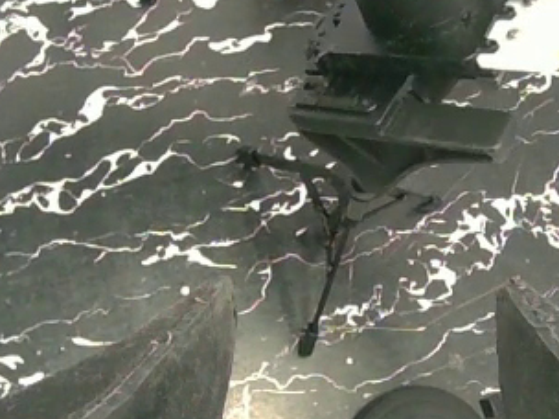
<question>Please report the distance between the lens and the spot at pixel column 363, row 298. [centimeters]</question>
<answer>53.6 cm.</answer>
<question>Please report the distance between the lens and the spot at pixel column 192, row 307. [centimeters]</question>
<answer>12.6 cm.</answer>
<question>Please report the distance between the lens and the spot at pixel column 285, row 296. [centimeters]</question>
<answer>52.9 cm.</answer>
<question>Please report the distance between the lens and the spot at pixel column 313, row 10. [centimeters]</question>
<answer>62.5 cm.</answer>
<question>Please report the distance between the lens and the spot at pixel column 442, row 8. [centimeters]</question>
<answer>26.7 cm.</answer>
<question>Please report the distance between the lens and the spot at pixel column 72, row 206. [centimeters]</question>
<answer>53.0 cm.</answer>
